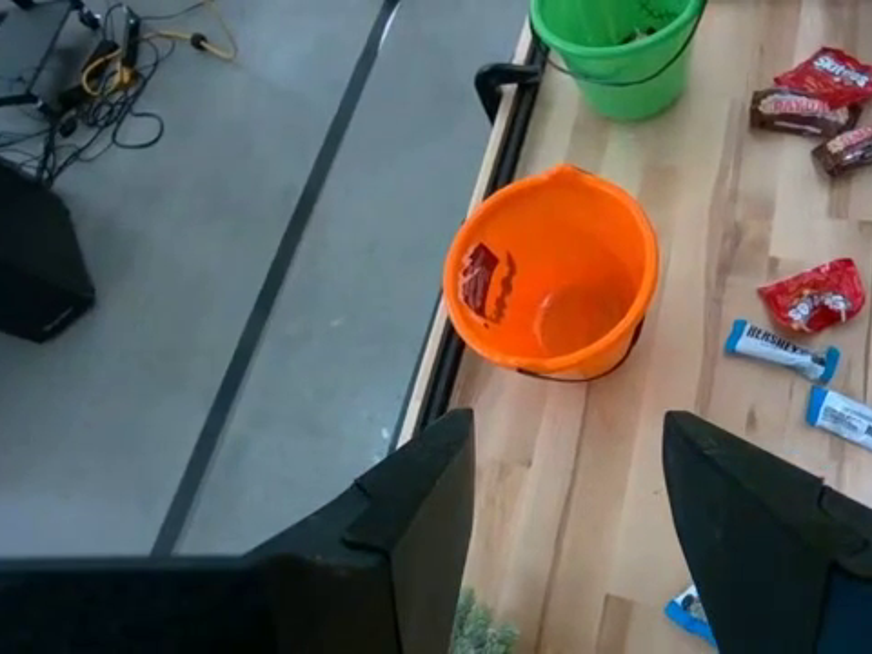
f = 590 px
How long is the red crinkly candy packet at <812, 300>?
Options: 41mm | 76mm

76mm

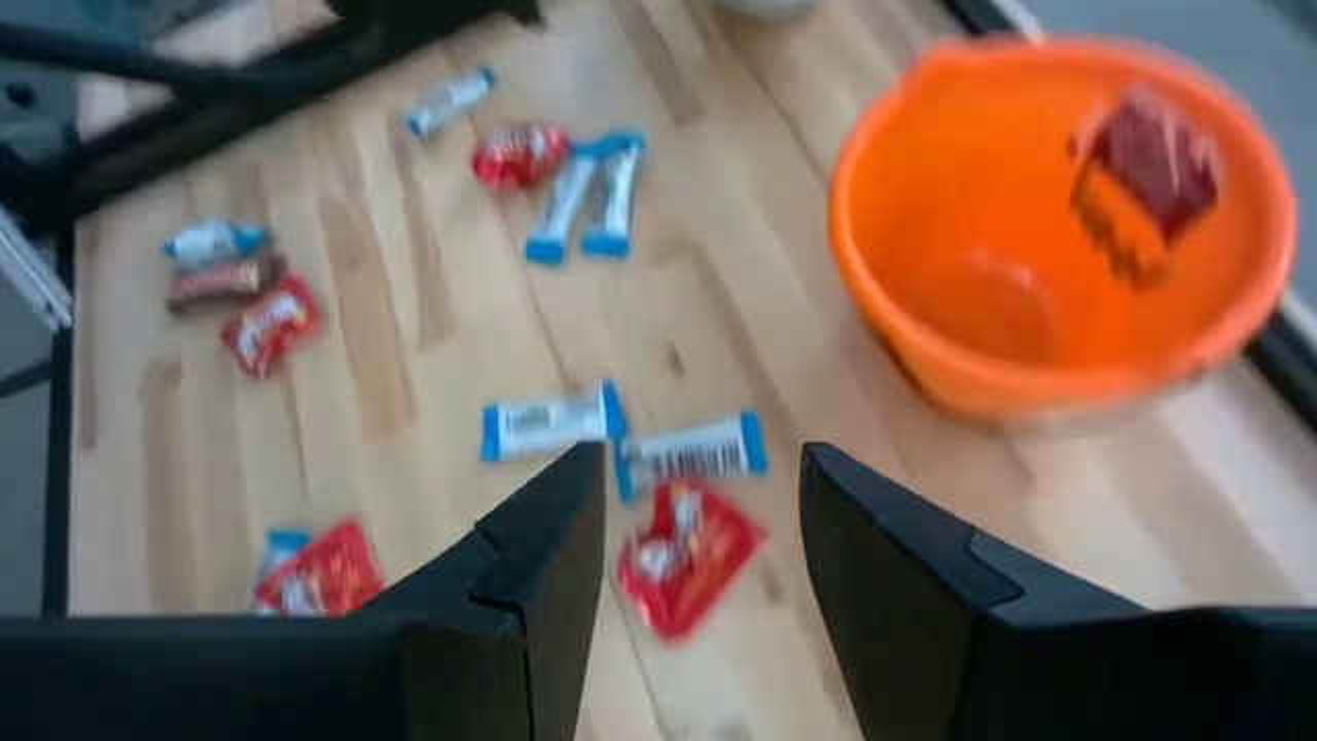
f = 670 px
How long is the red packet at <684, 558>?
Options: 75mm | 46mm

75mm

